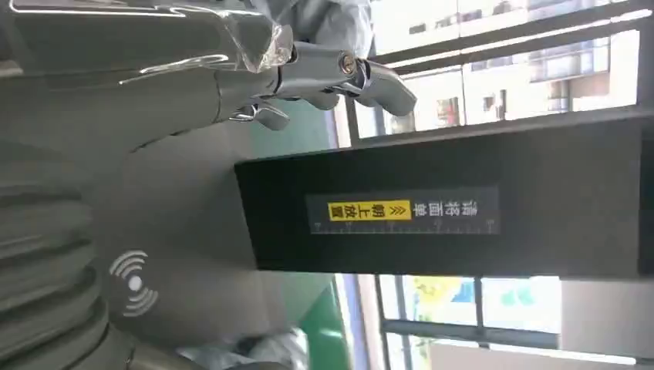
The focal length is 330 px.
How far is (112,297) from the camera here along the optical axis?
0.861 ft

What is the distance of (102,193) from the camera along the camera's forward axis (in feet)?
0.869
